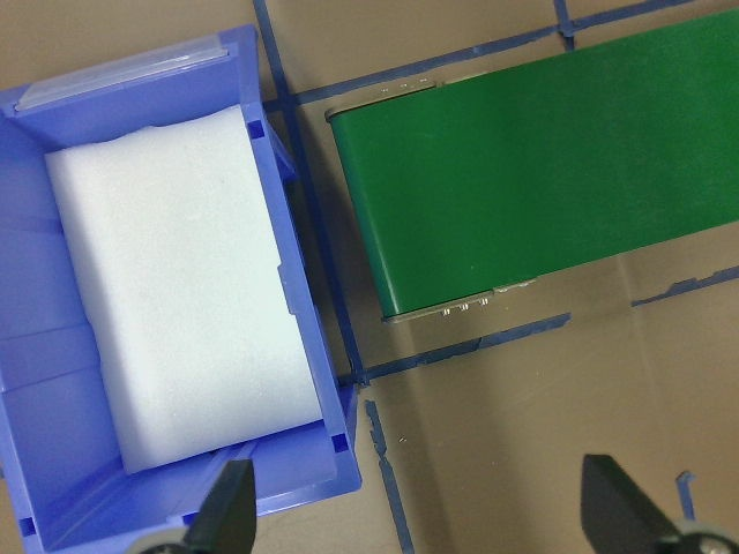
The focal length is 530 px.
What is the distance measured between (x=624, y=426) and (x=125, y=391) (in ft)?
1.337

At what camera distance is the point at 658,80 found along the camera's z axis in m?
0.380

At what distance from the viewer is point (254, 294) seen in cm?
41.7

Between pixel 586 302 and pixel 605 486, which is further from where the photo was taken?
pixel 586 302

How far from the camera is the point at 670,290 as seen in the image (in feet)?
1.476

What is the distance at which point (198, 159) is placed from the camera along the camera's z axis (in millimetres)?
417

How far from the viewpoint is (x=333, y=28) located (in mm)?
447

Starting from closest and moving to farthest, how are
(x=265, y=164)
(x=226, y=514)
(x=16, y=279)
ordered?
(x=226, y=514) → (x=265, y=164) → (x=16, y=279)

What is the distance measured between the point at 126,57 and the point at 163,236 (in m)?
0.162

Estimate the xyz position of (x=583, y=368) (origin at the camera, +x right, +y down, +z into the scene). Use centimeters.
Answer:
(17.7, 7.7, 45.0)

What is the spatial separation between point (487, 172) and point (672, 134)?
0.135 meters

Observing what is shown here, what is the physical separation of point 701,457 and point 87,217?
0.540 m

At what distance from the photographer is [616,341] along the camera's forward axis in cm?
45.0

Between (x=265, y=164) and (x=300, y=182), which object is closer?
(x=265, y=164)

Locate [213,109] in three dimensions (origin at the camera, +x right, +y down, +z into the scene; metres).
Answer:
(-0.126, -0.132, 0.419)

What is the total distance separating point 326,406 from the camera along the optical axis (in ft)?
1.057

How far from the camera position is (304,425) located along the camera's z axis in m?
0.428

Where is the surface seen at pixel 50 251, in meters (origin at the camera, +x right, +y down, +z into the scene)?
(-0.240, -0.020, 0.396)

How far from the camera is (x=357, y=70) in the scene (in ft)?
1.467

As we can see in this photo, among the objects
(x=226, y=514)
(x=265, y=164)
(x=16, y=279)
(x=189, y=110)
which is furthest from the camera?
(x=189, y=110)

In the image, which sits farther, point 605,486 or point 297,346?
point 297,346

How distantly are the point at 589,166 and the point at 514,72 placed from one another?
0.281 feet

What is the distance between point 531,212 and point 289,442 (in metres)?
0.245
